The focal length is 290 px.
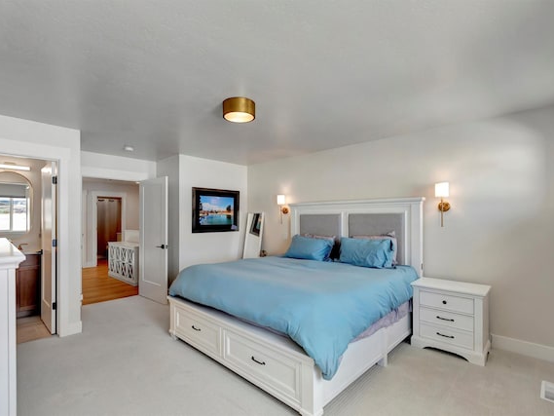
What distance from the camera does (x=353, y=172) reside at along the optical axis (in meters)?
4.28

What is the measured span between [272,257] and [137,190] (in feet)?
18.9

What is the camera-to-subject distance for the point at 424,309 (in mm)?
3065

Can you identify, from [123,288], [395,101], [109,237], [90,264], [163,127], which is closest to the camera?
[395,101]

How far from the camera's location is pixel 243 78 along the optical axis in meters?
2.22

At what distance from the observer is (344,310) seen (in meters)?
2.17

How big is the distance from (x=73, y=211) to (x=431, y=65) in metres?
3.89

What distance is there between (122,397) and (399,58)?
3.14 metres

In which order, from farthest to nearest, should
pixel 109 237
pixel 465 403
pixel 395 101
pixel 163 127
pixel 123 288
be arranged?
pixel 109 237 > pixel 123 288 > pixel 163 127 > pixel 395 101 > pixel 465 403

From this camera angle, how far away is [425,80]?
2320mm

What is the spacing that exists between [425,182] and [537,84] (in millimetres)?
1409

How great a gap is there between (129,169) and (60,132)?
169 cm

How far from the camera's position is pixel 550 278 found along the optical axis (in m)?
2.86

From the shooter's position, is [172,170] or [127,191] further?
[127,191]

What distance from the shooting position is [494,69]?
2167 millimetres

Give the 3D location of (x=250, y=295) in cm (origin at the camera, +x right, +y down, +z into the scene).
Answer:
(-22, 72, 243)

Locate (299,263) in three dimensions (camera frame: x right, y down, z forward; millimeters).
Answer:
(275, 694, 3686)

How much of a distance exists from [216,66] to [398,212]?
8.99 ft

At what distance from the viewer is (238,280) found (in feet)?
8.81

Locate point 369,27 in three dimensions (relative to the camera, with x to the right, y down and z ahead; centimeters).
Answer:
(51, -101, 166)

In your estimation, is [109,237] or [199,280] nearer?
[199,280]

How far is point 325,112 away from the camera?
2.98 metres

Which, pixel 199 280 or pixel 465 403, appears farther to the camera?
pixel 199 280
